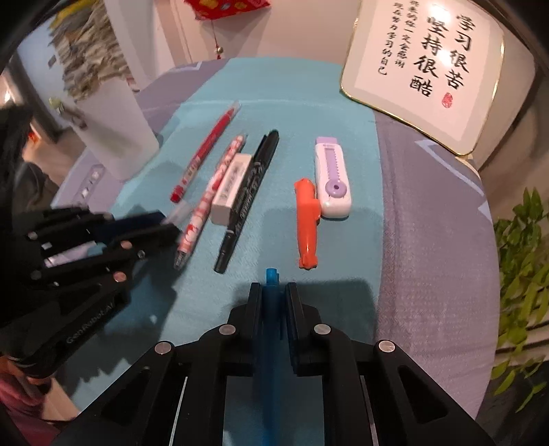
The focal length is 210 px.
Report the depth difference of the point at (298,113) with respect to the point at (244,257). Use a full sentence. Depth-wise, the point at (298,113) exceeds the point at (244,257) by 63 mm.
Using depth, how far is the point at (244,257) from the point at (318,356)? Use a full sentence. The vector from the point at (244,257) to the point at (318,356) has a length of 87 mm.
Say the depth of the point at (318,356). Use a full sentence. The point at (318,356) lies at roughly 68 mm from the camera.
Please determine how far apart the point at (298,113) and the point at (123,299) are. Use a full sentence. The real-world distance between the point at (298,113) and the point at (123,299) is approximately 230 mm.
